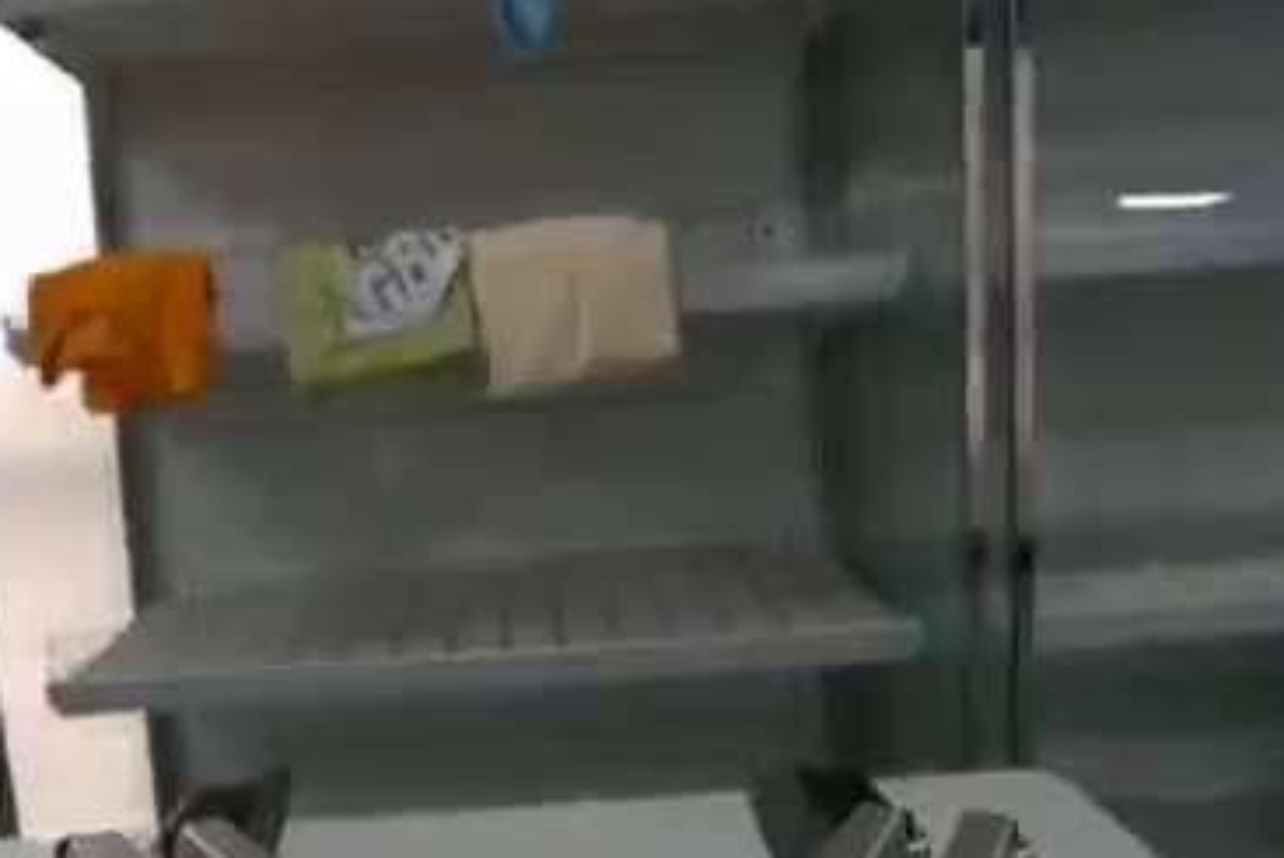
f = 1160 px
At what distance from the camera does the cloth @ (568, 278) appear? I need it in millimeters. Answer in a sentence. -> Measured from the camera, the cloth @ (568, 278) is 1123 mm away.
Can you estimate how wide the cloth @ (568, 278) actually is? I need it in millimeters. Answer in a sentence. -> For the cloth @ (568, 278), the width is 182 mm.
